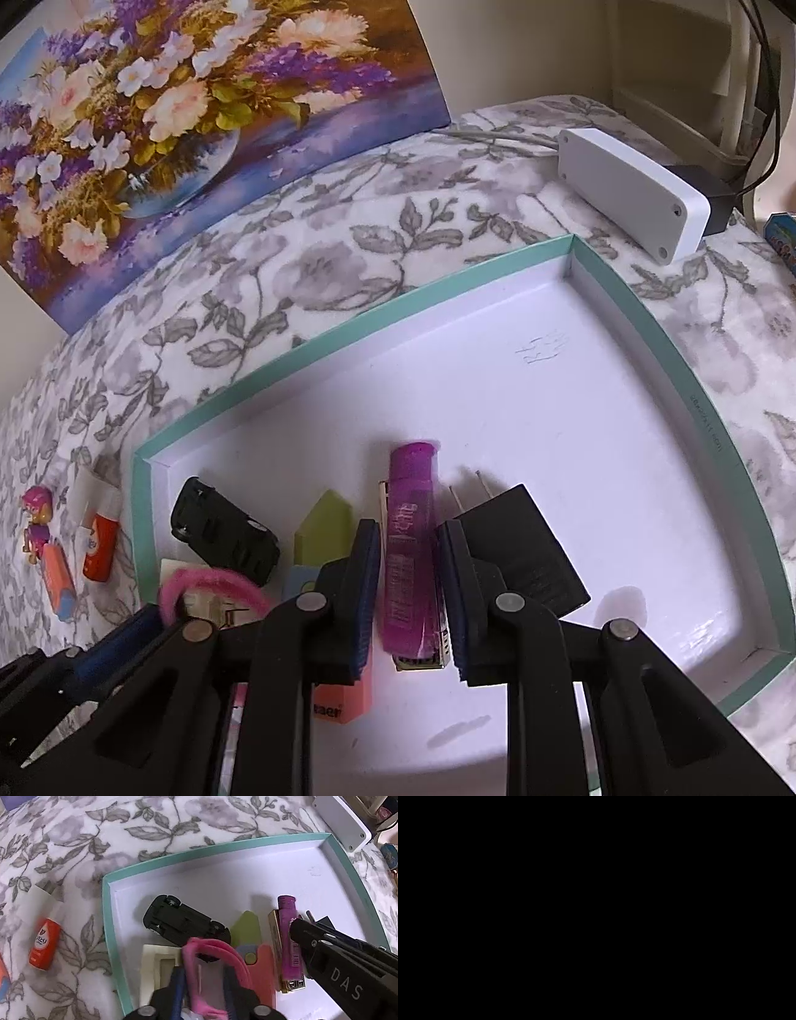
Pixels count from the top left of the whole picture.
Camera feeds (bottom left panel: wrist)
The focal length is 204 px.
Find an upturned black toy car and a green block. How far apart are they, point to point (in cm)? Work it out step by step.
Upturned black toy car: pixel (182, 920), depth ≈ 16.6 cm
Green block: pixel (247, 924), depth ≈ 17.9 cm
Offset across the image ≈ 5.6 cm
Depth offset = 17.9 - 16.6 = 1.3 cm
Total distance = sqrt(offset across the image^2 + depth offset^2) = sqrt(5.6^2 + 1.3^2) = 5.7 cm
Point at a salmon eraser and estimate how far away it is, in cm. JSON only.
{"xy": [264, 974], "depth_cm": 15.9}
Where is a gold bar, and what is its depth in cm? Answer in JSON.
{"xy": [277, 954], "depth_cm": 17.8}
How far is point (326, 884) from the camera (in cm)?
22.2
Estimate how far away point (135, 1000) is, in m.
0.163
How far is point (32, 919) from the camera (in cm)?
15.7
